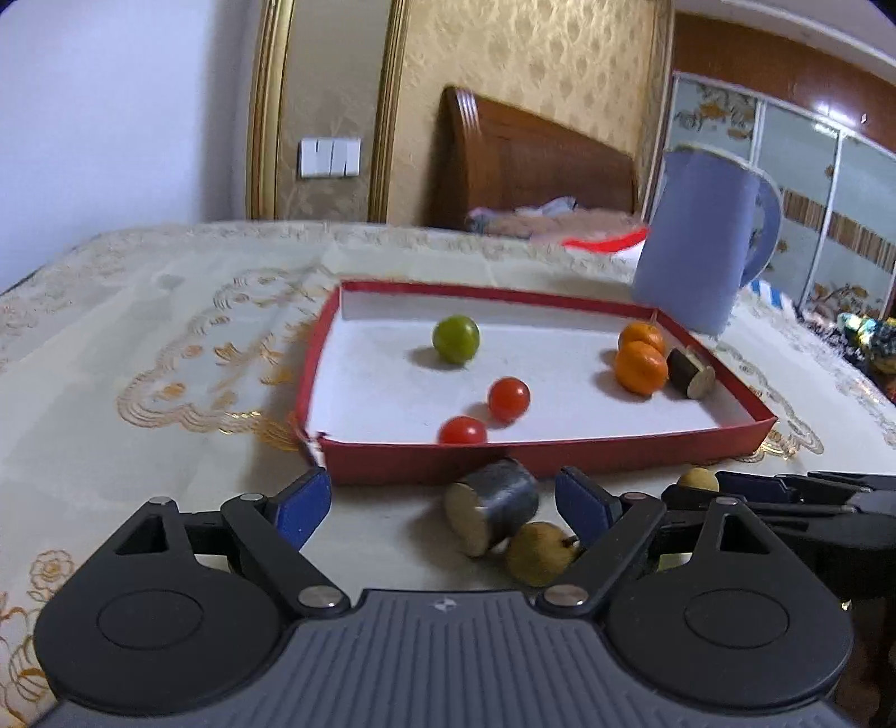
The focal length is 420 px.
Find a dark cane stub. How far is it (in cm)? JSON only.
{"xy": [493, 513], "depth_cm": 16.0}
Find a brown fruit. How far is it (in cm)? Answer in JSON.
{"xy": [541, 555], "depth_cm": 15.3}
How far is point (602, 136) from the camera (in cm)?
193.8
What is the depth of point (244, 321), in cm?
32.7
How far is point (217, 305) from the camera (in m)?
0.346
